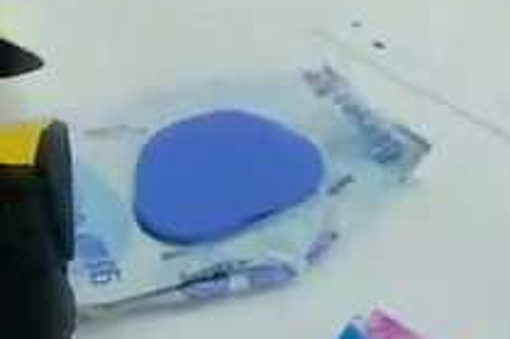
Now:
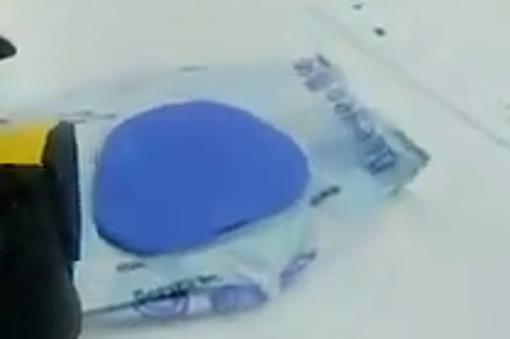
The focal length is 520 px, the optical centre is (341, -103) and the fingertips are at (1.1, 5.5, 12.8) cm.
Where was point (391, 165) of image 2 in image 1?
[396, 155]
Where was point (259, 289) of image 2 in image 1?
[289, 267]
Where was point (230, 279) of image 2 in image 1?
[261, 261]
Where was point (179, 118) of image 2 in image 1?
[206, 126]
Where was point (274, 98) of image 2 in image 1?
[288, 105]
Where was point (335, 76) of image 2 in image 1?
[341, 83]
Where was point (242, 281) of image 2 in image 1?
[272, 262]
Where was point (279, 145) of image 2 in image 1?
[298, 146]
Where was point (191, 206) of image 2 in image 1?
[223, 200]
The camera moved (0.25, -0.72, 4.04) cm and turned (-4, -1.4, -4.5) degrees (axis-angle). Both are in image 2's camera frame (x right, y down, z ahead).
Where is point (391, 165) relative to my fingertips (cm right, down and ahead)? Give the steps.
In image 1: (396, 155)
Lens distortion: large, but it mostly cancels out here
Corrected for the turn = (396, 155) rotated by (4, 1.4, 4.5) degrees = (388, 116)
Shift in y = 116 - 165 = -49 px
Pixels from centre = 116 - (-103) = 219 px
Depth = (focal length * move down - pixels from centre * move ahead) / shift = (520 * (-0.72) - 219 * 4.04) / (-49) = (-374.4 - 884.76) / (-49) = -1259.16 / (-49) = 25.7 cm
Right of the camera: about 2.7 cm
Down from the camera: about 14.7 cm
Offset = (right, down, depth) - fingertips = (2.7, 14.7, 25.7) - (1.1, 5.5, 12.8) = (1.6, 9.2, 12.9) cm
Is that point where the fingertips would close? no
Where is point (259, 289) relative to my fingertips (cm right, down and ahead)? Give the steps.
In image 1: (289, 267)
Lens distortion: too large to triangulate
Depth: about 17.2 cm
Right of the camera: about -3.5 cm
Down from the camera: about 16.6 cm
Offset = (right, down, depth) - fingertips = (-3.5, 16.6, 17.2) - (1.1, 5.5, 12.8) = (-4.6, 11.1, 4.4) cm
Is that point where the fingertips would close? no
